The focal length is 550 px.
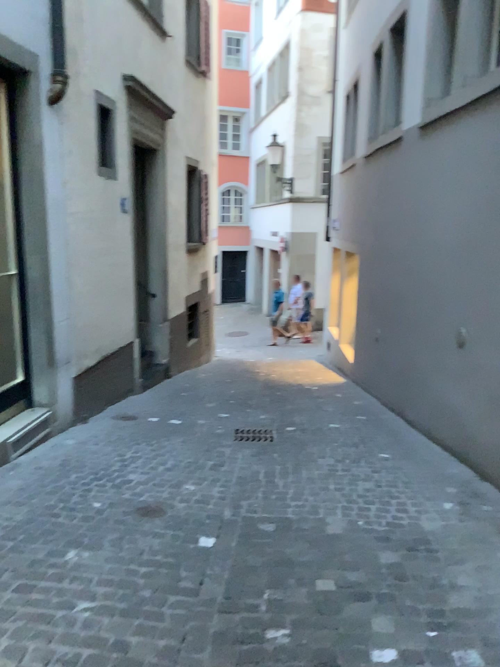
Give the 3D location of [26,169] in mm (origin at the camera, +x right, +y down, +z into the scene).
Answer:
(-1726, -1214, 4266)

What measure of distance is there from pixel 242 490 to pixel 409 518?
1.08 meters

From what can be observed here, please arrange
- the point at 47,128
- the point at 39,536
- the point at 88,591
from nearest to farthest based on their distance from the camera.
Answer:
the point at 88,591 < the point at 39,536 < the point at 47,128

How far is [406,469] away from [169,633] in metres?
2.52

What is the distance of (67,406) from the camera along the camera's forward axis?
4.83 meters

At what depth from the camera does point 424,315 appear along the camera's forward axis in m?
5.00

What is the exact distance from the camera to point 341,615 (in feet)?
7.44

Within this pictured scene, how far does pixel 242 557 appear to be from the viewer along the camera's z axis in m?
2.75

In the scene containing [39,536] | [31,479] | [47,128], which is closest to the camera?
[39,536]

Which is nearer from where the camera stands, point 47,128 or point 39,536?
point 39,536

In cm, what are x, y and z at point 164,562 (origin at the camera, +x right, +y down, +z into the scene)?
(-41, 114, 266)

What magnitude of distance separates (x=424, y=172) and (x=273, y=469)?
296 cm

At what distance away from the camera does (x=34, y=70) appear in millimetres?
4195

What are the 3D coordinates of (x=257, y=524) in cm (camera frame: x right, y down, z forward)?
(5, 113, 316)

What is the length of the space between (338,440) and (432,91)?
3.14 m

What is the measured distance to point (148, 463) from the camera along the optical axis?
4105 mm

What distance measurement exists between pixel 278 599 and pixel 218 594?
0.26 m

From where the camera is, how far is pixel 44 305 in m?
4.54

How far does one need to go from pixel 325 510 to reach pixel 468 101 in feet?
10.4

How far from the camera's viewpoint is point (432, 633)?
2.14 metres

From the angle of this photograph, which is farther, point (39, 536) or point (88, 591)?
point (39, 536)

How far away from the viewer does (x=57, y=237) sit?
15.0 ft

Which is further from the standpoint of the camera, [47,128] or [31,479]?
[47,128]
